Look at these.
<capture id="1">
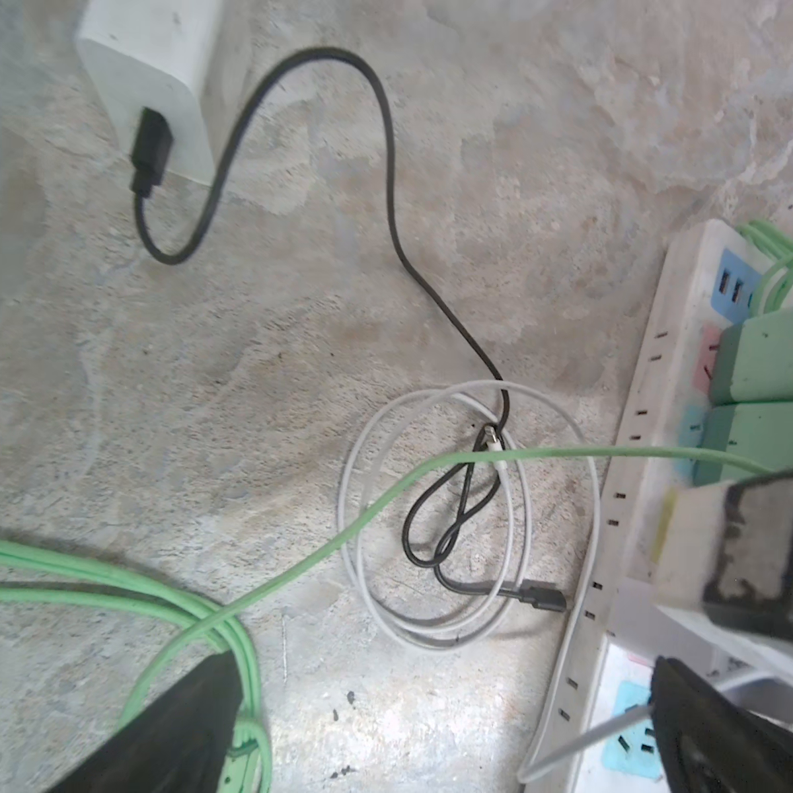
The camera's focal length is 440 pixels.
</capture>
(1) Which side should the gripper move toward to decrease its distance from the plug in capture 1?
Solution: left
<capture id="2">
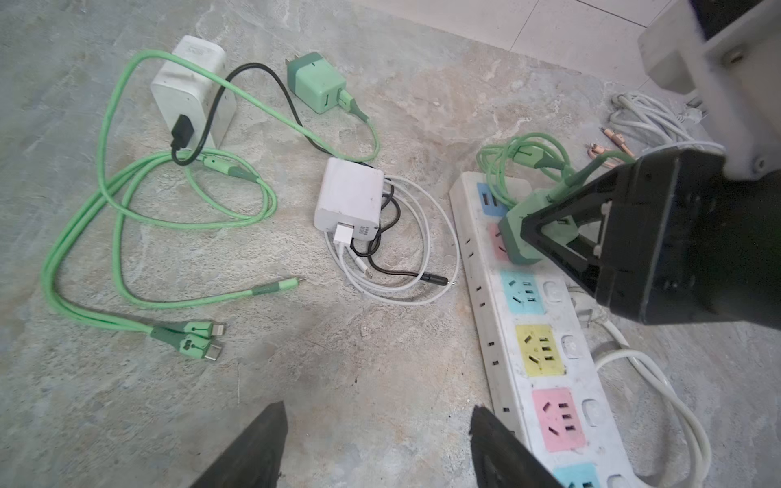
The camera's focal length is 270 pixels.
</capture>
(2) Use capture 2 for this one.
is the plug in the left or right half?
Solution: right
